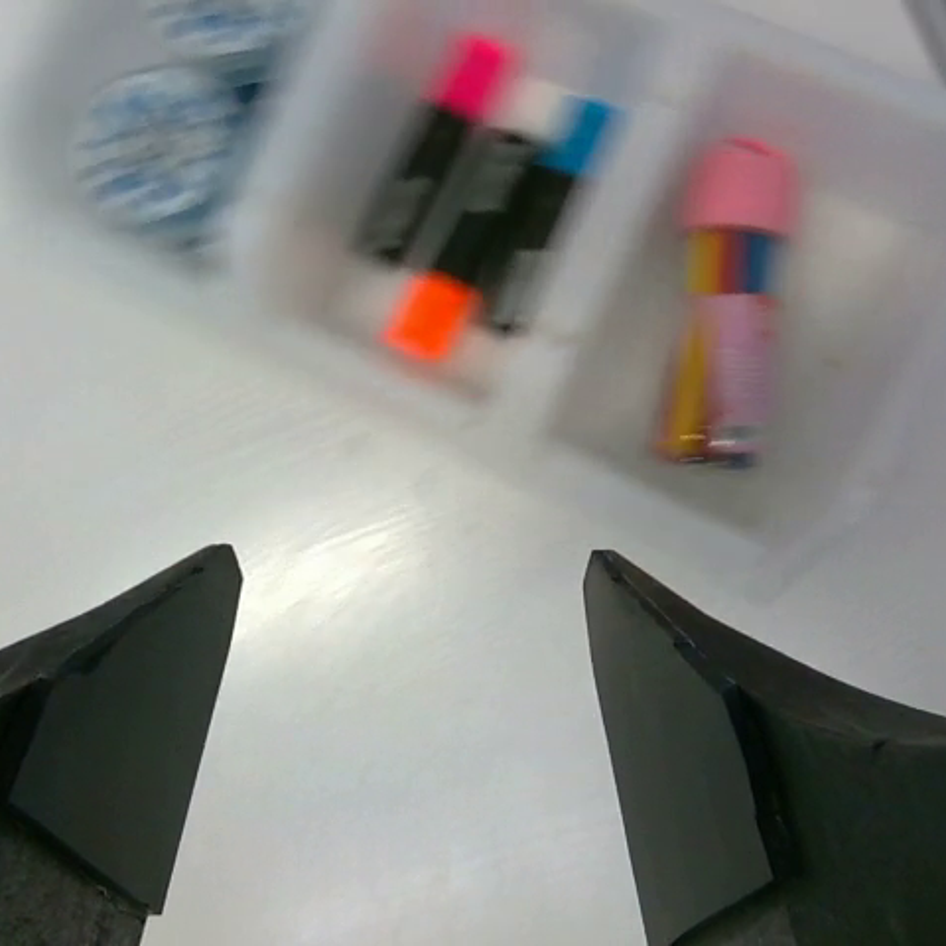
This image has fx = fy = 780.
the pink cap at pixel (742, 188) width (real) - 4 cm
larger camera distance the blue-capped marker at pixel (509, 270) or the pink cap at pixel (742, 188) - The blue-capped marker
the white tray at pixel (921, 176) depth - 28 cm
